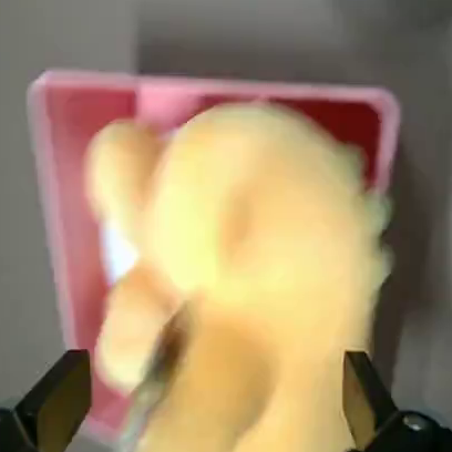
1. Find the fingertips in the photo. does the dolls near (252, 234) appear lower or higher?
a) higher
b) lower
a)
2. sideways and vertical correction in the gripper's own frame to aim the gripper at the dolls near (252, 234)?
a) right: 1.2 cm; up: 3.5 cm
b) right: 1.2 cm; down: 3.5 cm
a)
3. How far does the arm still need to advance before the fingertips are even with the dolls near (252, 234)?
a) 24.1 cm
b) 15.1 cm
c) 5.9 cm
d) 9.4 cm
c)
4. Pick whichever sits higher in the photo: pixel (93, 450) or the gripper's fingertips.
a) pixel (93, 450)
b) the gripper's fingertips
b)
